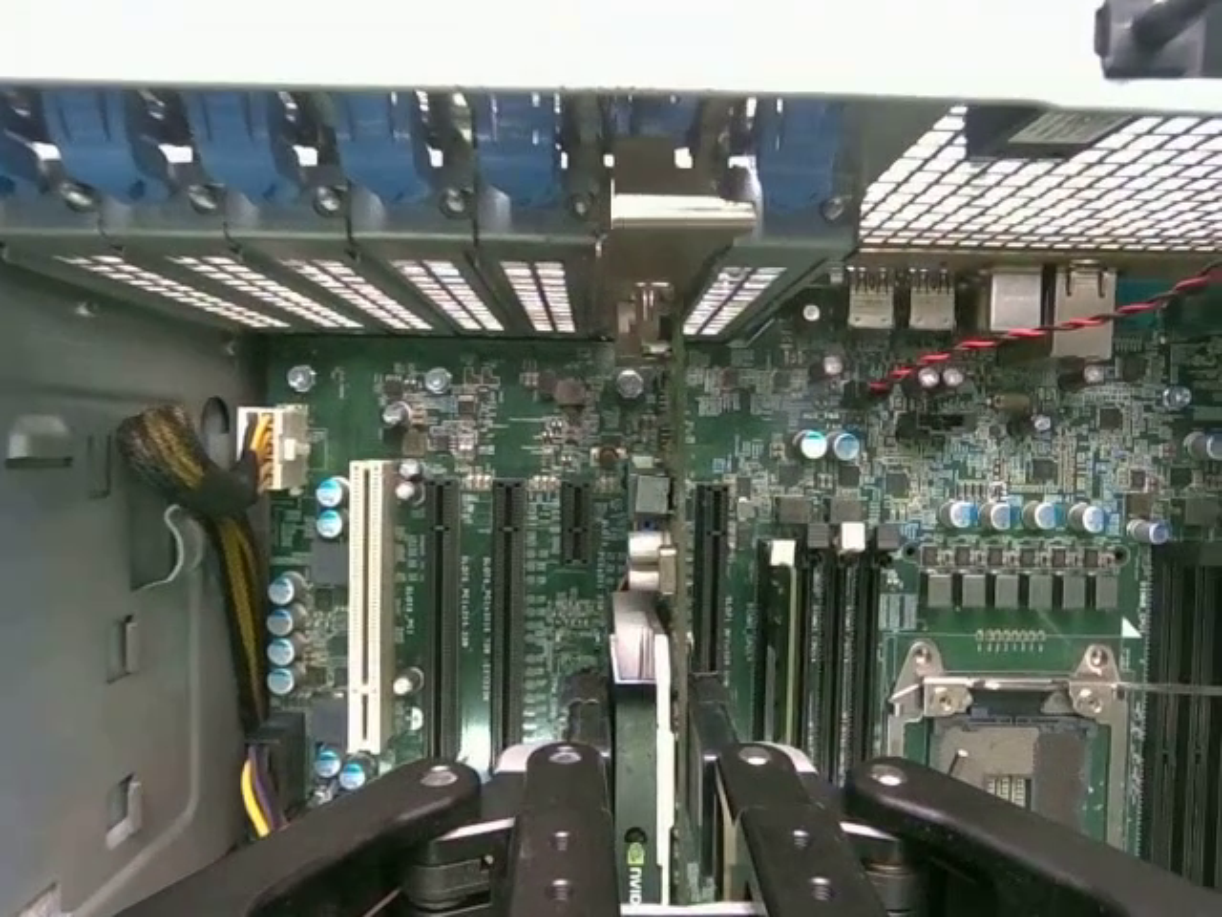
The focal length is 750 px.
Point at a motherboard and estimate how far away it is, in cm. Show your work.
Location: (905, 568)
Edge pixels: (272, 524), (1154, 575)
Apparent size = sqrt((1154 - 272)^2 + (575 - 524)^2) = 883 px
True size: about 27.5 cm
Distance = focal length * true size / apparent size = 750 * 27.5 / 883 = 23.4 cm
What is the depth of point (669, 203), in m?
0.115
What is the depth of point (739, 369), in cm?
23.0
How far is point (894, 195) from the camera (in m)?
0.152
